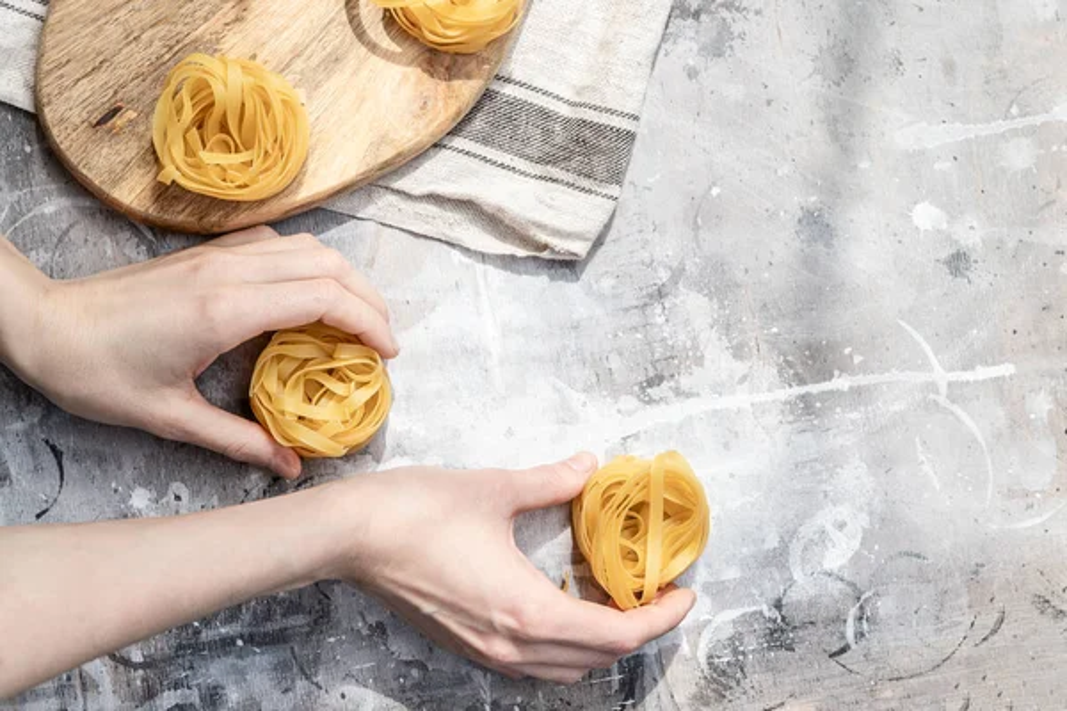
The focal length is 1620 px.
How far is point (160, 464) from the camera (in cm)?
76.4
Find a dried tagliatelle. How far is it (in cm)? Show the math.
Location: (230, 128)
Endpoints: (159, 102), (304, 159)
Apparent size = sqrt((304 - 159)^2 + (159 - 102)^2) = 156 px
Real size ≈ 7.0 cm
Depth = focal length * real size / apparent size = 1620 * 7.0 / 156 = 72.7 cm
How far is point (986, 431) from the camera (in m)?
0.793
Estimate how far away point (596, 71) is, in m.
0.779
